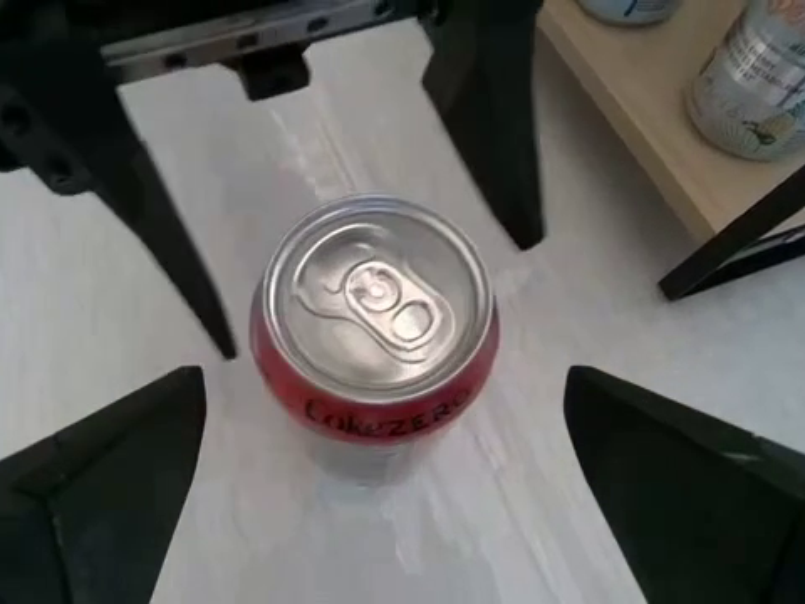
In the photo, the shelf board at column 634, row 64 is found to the right of the gripper.
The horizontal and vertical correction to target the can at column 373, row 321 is 0.003 m left and 0.007 m up.
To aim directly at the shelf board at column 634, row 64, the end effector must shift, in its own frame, up.
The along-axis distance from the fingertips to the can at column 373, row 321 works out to 0.020 m.
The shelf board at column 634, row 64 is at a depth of 0.260 m.
